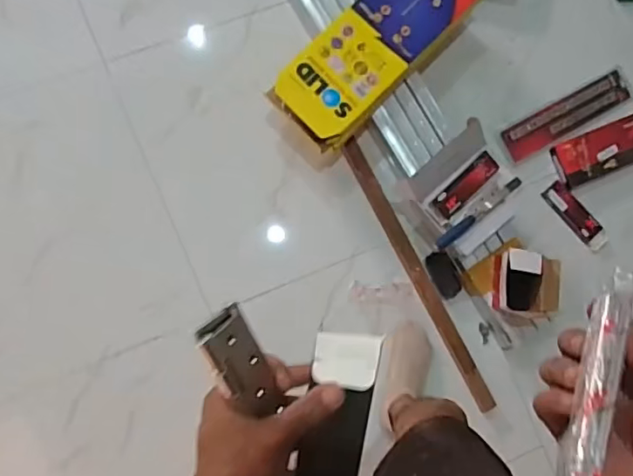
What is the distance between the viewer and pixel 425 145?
49.16 inches

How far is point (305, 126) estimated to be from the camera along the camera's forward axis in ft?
3.811

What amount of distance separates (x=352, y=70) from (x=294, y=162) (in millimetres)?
260

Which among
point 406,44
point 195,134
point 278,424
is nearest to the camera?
point 278,424

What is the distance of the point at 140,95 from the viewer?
1.287 m

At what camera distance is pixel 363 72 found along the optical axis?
1.172m

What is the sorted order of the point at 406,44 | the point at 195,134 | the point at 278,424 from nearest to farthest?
the point at 278,424 → the point at 406,44 → the point at 195,134

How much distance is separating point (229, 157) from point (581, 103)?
833 millimetres

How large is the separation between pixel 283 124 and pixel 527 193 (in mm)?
600

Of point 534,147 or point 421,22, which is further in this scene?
point 534,147

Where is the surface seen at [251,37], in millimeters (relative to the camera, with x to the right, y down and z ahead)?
(-136, -430, 1293)

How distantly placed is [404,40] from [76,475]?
3.711 ft

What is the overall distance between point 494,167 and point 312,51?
1.438 ft

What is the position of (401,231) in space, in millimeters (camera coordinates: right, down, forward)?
(197, -14, 1284)

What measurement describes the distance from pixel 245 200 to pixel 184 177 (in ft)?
0.466

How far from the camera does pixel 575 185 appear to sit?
132.6cm

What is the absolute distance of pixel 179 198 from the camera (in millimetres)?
1315

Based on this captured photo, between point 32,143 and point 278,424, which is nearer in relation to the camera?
point 278,424

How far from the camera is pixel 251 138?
4.337 feet

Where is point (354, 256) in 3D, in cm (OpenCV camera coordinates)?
(8.8, 4.3, 126.9)

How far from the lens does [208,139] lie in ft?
4.315

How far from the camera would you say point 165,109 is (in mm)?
1299

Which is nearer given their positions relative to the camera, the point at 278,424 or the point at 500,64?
the point at 278,424
